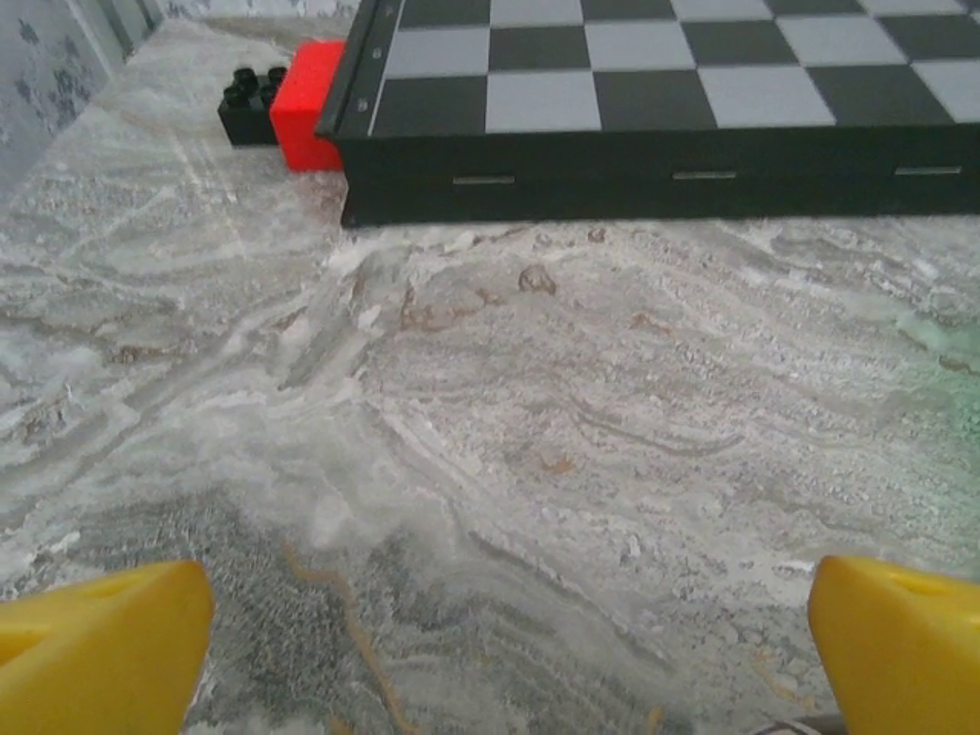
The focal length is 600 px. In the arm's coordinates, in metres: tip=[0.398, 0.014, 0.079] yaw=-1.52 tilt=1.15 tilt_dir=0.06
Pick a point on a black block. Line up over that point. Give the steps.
Black block: at (248, 109)
Where the gripper would land: (511, 686)
Gap right in the picture ≈ -0.114 m
Gap up in the picture ≈ 0.222 m
Picture right, in the arm's axes = (cos(yaw), sin(yaw)) = (cos(-1.52), sin(-1.52)) = (0.051, -0.999)
Picture up, in the arm's axes = (-sin(yaw), cos(yaw)) = (0.999, 0.051)
Move = gap right × picture right + gap up × picture up = -0.114 × (0.051, -0.999) + 0.222 × (0.999, 0.051) = (0.216, 0.125) m
New position = tip + move = (0.398, 0.014) + (0.216, 0.125) = (0.614, 0.139) m
Distance to move = √(0.216² + 0.125²) = 0.250 m
Lined up to begin with (within 0.02 m)? 0.250 ≥ 0.02, so no
